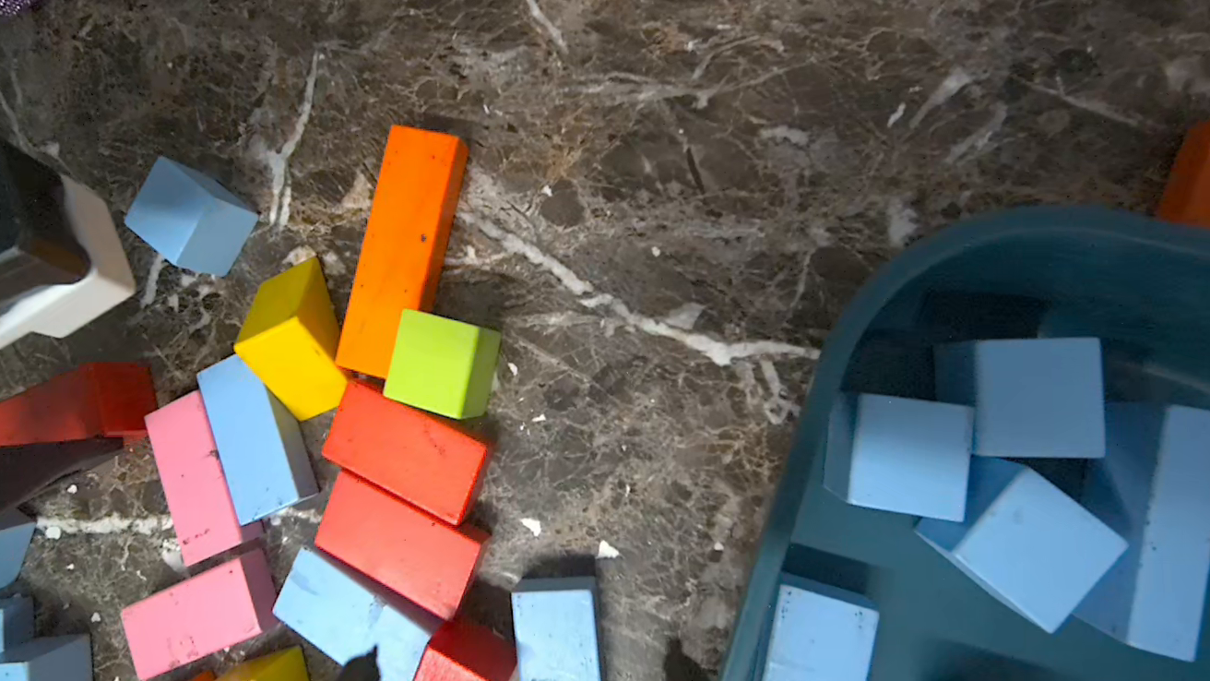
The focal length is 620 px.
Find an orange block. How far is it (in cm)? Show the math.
Position in the image: (425, 156)
Opposite edges: (363, 243), (441, 263)
Size in the image = √((441 − 363)² + (263 − 243)²) = 81 px
Actual size ≈ 3.1 cm
Distance = focal length × actual size ÷ size in the image = 620 × 3.1 ÷ 81 = 23.7 cm
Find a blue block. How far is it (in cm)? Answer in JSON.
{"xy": [1034, 382], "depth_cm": 16.8}
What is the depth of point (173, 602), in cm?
24.7
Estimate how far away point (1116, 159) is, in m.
0.195
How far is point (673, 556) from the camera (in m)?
0.218
